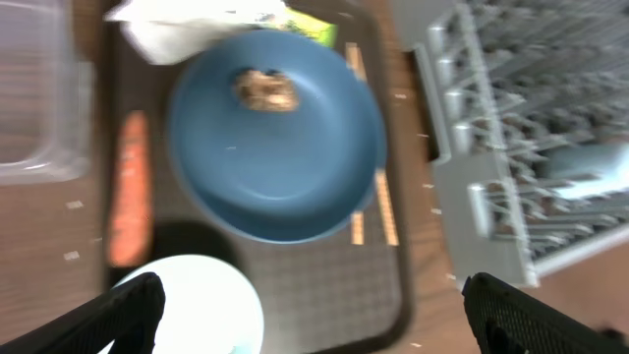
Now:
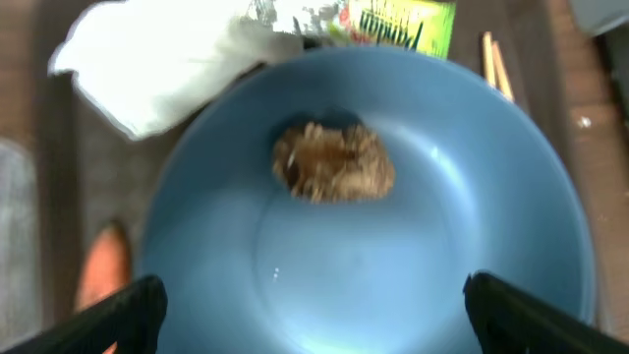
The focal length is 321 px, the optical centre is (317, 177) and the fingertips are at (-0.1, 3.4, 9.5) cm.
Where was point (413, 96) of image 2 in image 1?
[309, 63]
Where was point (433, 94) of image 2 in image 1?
[318, 62]
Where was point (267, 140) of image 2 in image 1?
[231, 75]
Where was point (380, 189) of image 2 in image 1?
[290, 104]
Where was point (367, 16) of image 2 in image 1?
[290, 22]
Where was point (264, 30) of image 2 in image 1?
[232, 20]
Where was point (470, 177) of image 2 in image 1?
[335, 106]
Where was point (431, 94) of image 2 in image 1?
[317, 62]
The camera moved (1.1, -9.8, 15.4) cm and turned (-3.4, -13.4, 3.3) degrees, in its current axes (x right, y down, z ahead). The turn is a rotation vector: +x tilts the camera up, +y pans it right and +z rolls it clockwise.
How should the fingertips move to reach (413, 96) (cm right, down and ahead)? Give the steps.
In image 1: (309, 63)
Lens distortion: small
Corrected for the turn = (309, 63) rotated by (3.4, 13.4, -3.3) degrees = (378, 37)
Parallax in y = 37 − 96 = -59 px
Pixels from centre = 37 − 177 = -140 px
Depth = (focal length × move down − pixels from centre × move ahead) / parallax = (321 × (-9.8) − (-140) × 15.4) / (-59) = (-3145.8 − (-2156)) / (-59) = -989.8 / (-59) = 16.8 cm
Right of the camera = (x − centre x) × depth / focal length = (413 − 317) × 16.8 / 321 = 5.0 cm
Down from the camera = (y − centre y) × depth / focal length = (96 − 177) × 16.8 / 321 = -4.2 cm
Offset = (right, down, depth) − fingertips = (5.0, -4.2, 16.8) − (-0.1, 3.4, 9.5) = (5.1, -7.6, 7.3) cm
Between the fingers? no
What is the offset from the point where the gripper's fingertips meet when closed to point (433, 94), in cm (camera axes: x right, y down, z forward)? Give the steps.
In image 1: (318, 62)
Lens distortion: small
Corrected for the turn = (318, 62) rotated by (3.4, 13.4, -3.3) degrees = (388, 34)
Parallax in y = 34 − 94 = -60 px
Pixels from centre = 34 − 177 = -143 px
Depth = (focal length × move down − pixels from centre × move ahead) / parallax = (321 × (-9.8) − (-143) × 15.4) / (-60) = (-3145.8 − (-2202.2)) / (-60) = -943.6 / (-60) = 15.7 cm
Right of the camera = (x − centre x) × depth / focal length = (433 − 317) × 15.7 / 321 = 5.7 cm
Down from the camera = (y − centre y) × depth / focal length = (94 − 177) × 15.7 / 321 = -4.1 cm
Offset = (right, down, depth) − fingertips = (5.7, -4.1, 15.7) − (-0.1, 3.4, 9.5) = (5.8, -7.5, 6.2) cm
Between the fingers? no
